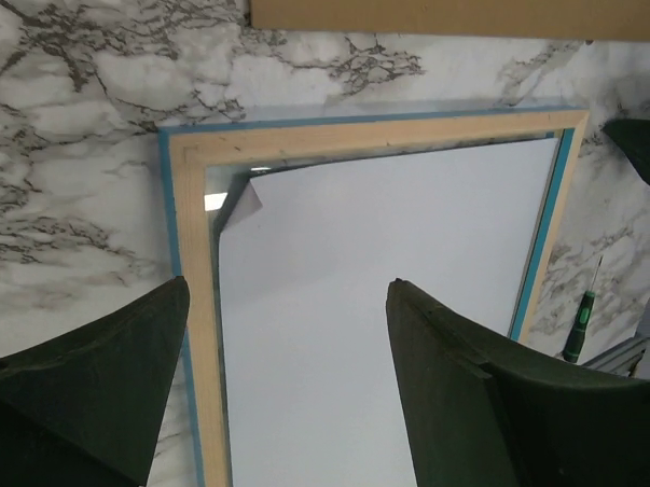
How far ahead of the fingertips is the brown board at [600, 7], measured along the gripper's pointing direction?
26.5 cm
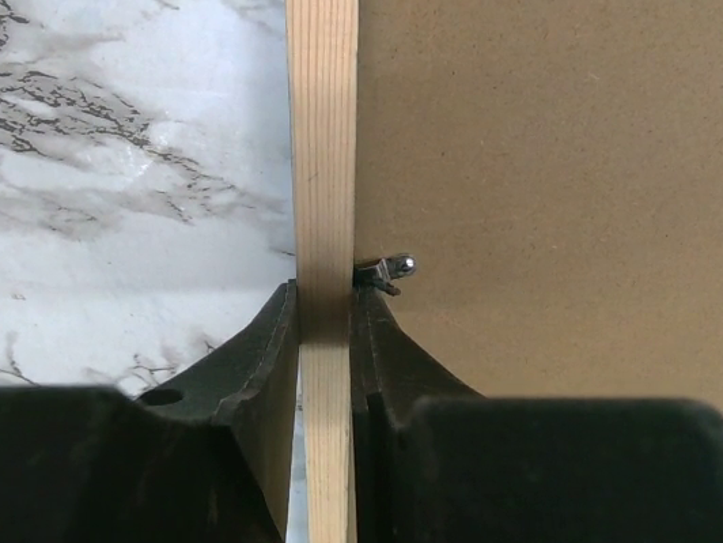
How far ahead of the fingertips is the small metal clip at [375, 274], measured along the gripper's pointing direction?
0.6 cm
